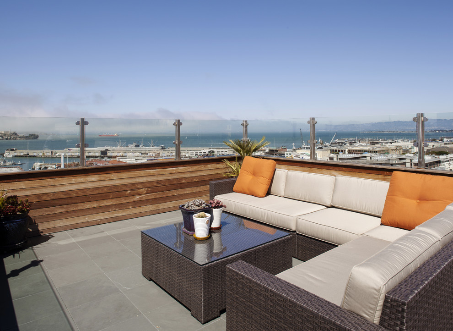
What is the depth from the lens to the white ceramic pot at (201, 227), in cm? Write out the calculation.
Edges: (202, 212), (200, 239)
Real size across the line of sight ≈ 22.3 cm
Apparent size = √((202 − 200)² + (239 − 212)²) = 27 px
Focal length ≈ 290 px
Distance from the camera = focal length × real size ÷ apparent size = 290 × 22.3 ÷ 27 = 239.5 cm
